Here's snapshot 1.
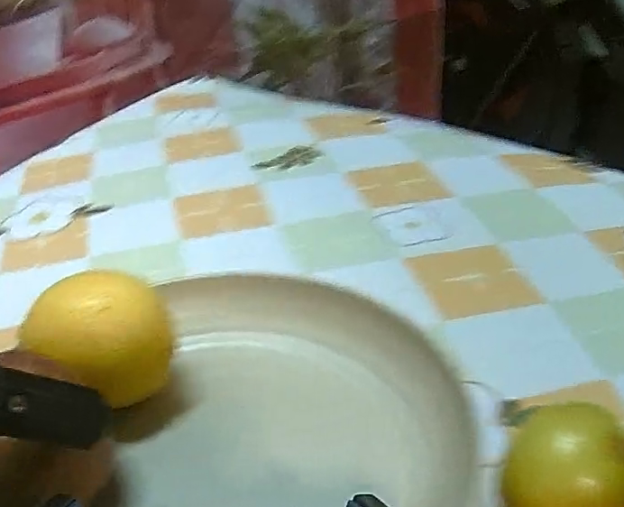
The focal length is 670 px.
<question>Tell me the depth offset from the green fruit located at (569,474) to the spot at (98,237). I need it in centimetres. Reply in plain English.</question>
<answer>20.8 cm more distance.</answer>
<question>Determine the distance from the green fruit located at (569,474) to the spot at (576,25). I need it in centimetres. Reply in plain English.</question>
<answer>roughly 103.8 cm</answer>
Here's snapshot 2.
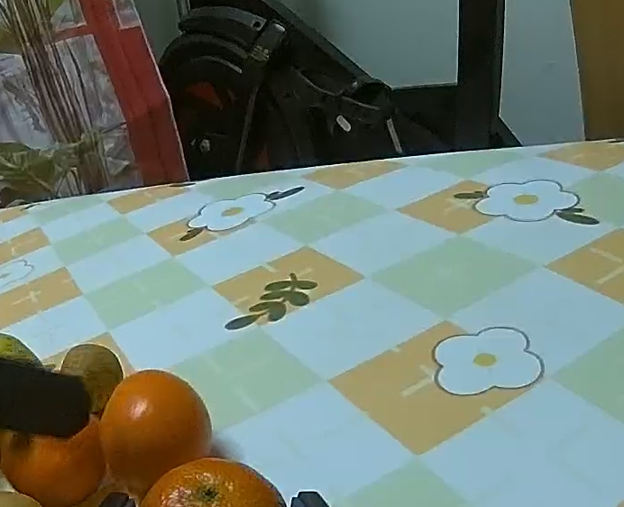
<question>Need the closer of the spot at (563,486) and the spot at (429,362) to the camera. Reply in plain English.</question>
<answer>Going with the spot at (563,486).</answer>
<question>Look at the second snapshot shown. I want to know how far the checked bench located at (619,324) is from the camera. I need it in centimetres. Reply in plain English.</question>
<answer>23.4 cm or so.</answer>
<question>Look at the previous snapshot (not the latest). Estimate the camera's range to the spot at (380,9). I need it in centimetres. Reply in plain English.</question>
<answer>About 109.9 cm from the camera.</answer>
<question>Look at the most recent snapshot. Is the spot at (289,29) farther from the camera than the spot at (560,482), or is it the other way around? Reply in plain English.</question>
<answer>The spot at (289,29) is the farther one.</answer>
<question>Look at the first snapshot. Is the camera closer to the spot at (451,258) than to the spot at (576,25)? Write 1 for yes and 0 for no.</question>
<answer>1</answer>
